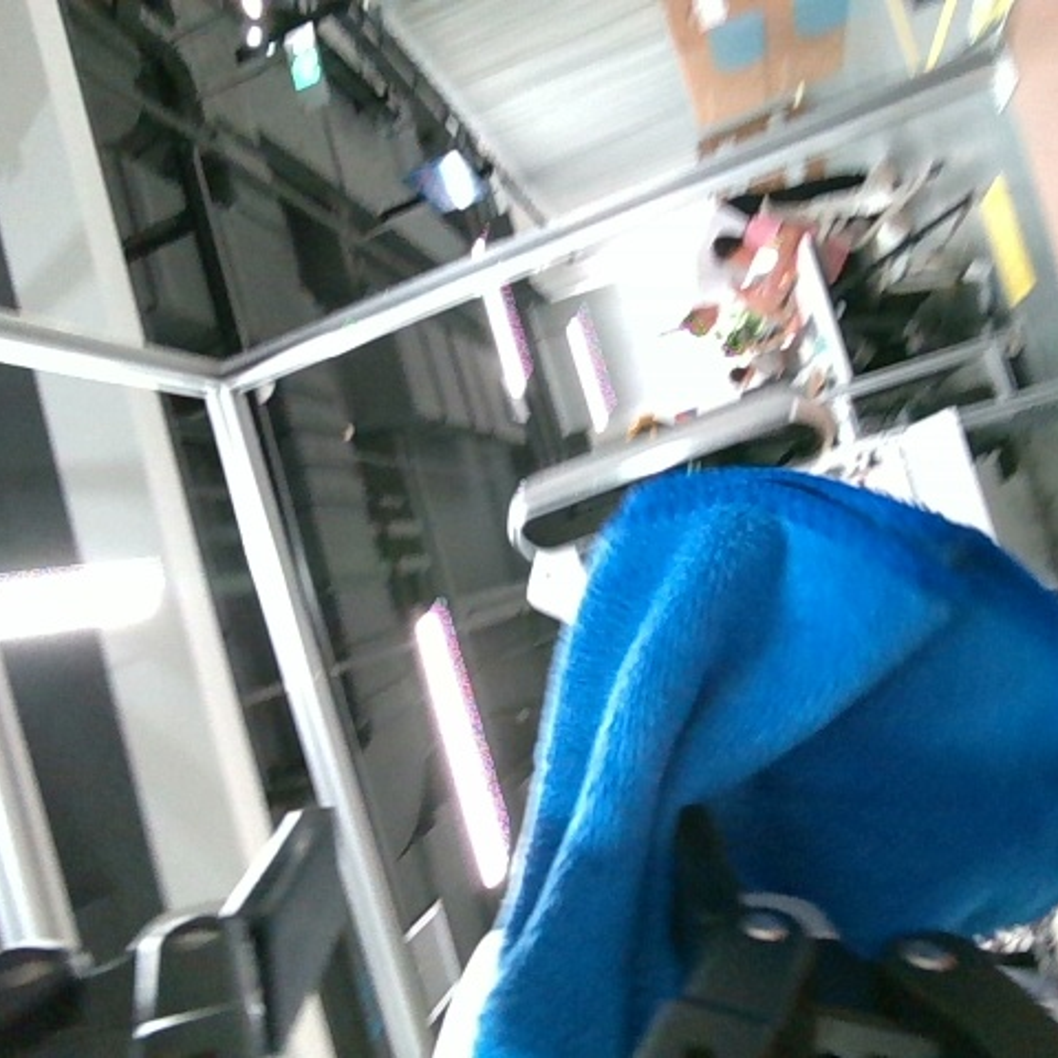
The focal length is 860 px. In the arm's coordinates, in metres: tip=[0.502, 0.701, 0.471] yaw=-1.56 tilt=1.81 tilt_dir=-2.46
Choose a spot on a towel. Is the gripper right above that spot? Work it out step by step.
Towel: at (812, 660)
Going straight down, the gripper lands at: (1024, 745)
Error right in the image: about -0.030 m
Error up in the image: about -0.006 m, after correcting for the viewing angle (in raw pixels, the point is above the landing spot)
Image right, in the arm's axes = (cos(yaw), sin(yaw)) = (cos(-1.56), sin(-1.56)) = (0.011, -1.000)
Image up, in the arm's axes = (-sin(yaw), cos(yaw)) = (1.000, 0.011)
Move = error right * image right + error up * image up = -0.030 * (0.011, -1.000) + (-0.006) * (1.000, 0.011) = (-0.006, 0.030) m
New position = tip + move = (0.502, 0.701) + (-0.006, 0.030) = (0.496, 0.731) m
Length of the move = sqrt((-0.006)^2 + 0.030^2) = 0.031 m
Lined up (within 0.02 m)? 0.031 >= 0.02, so no
